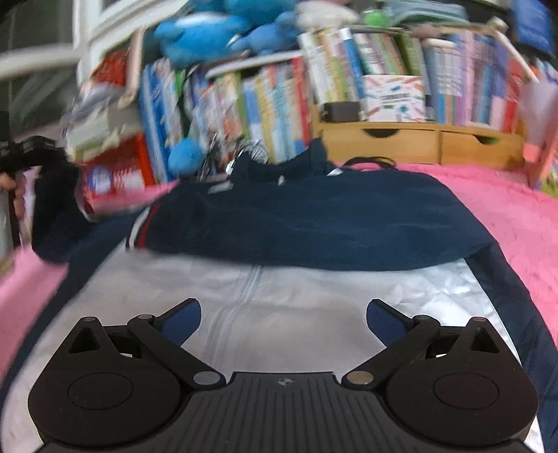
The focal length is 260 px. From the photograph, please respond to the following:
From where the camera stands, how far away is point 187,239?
0.873ft

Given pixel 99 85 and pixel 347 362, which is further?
pixel 99 85

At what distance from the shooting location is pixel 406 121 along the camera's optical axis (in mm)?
418

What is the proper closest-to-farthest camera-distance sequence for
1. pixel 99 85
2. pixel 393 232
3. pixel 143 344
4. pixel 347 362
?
pixel 143 344
pixel 347 362
pixel 393 232
pixel 99 85

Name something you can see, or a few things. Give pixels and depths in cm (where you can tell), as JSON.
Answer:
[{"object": "crowded bookshelf", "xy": [272, 97], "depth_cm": 47.1}, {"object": "navy jacket", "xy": [314, 216], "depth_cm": 26.8}, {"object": "pink blanket", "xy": [515, 216]}]

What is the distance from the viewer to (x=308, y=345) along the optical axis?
14.2 centimetres

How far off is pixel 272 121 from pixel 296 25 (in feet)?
0.734

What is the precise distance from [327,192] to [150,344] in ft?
0.884

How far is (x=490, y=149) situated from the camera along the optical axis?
389 millimetres

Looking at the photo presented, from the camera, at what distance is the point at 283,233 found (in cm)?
25.1

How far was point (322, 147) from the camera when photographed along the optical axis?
396 mm

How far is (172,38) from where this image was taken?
37.6 cm

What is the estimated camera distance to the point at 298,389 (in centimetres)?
5.3

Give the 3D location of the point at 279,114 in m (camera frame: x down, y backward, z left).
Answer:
(-0.257, -0.487, 0.012)

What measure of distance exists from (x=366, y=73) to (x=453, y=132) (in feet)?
0.699

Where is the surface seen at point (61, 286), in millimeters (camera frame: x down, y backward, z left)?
(54, -223, 266)

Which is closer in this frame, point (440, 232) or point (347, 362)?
point (347, 362)

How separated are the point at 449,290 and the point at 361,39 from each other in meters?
0.512
